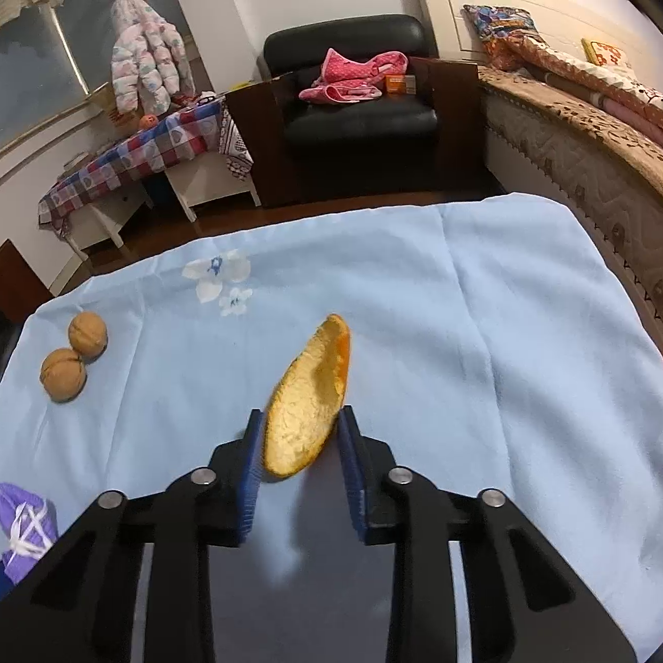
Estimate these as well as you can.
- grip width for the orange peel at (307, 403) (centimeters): 3
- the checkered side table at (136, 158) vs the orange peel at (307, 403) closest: orange peel
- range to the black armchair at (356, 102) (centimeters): 95
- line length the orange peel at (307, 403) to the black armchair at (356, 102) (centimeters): 125
